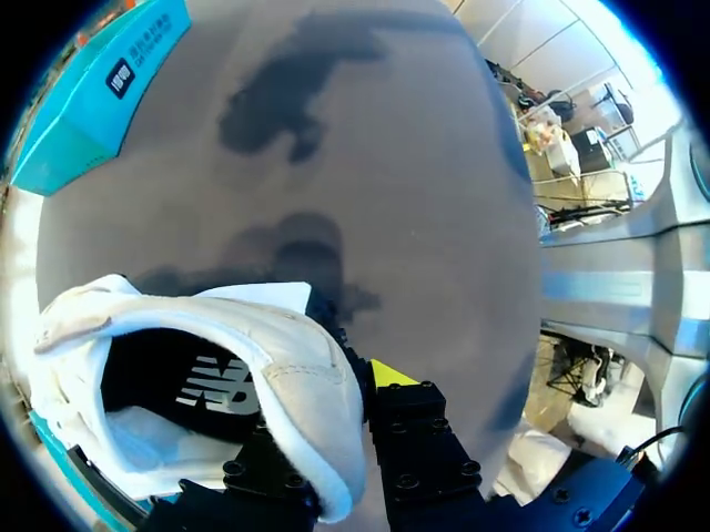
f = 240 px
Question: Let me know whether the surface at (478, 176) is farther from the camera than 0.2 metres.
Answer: Yes

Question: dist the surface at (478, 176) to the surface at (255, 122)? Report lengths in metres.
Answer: 0.288

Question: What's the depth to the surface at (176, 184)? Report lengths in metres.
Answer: 0.194

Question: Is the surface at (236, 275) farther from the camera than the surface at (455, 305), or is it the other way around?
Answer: surface at (455, 305)

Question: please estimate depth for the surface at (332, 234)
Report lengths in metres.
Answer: 0.228

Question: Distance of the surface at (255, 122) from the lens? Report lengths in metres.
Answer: 0.211

